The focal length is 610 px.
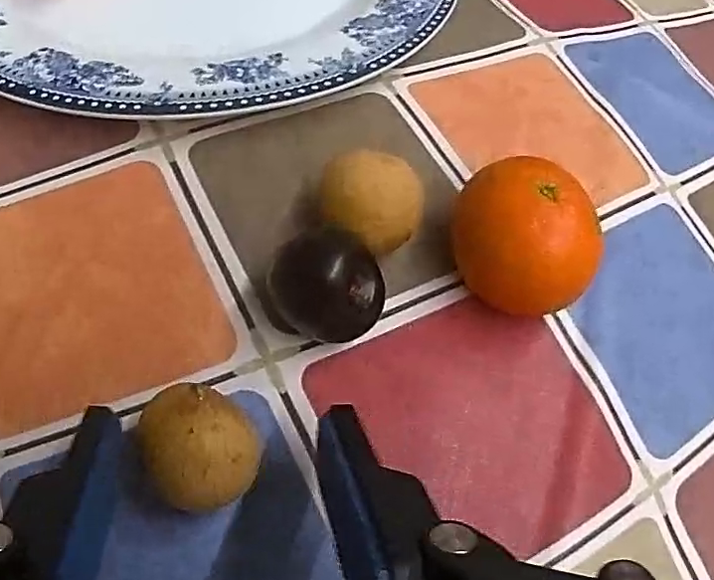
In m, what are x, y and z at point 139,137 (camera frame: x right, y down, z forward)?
(-0.063, -0.045, 0.169)

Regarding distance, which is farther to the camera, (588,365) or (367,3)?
(367,3)

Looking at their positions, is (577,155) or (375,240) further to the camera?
(577,155)

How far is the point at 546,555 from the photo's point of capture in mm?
134

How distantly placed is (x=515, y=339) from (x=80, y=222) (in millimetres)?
121

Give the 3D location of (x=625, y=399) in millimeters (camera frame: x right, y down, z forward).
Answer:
(75, 30, 156)

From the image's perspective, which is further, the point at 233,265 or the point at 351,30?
the point at 351,30

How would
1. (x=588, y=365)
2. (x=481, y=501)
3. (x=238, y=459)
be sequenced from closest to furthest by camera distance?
1. (x=238, y=459)
2. (x=481, y=501)
3. (x=588, y=365)

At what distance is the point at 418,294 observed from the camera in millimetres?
160

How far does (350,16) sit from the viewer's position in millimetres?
198

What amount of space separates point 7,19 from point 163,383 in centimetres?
14.8

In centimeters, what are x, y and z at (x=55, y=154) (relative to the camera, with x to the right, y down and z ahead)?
(-8.8, -4.0, 16.3)

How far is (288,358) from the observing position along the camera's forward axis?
5.76 inches

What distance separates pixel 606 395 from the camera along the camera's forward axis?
156mm

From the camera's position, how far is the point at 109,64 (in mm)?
170

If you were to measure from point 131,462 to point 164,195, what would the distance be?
2.91 inches

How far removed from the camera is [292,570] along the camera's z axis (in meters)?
0.124

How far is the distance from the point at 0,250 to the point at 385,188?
104 mm

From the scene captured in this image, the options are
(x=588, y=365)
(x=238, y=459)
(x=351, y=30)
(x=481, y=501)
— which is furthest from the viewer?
(x=351, y=30)

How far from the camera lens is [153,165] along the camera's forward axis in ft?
0.543

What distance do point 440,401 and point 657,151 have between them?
13.1cm

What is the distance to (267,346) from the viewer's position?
147 millimetres

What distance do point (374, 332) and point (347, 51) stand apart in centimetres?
9.0
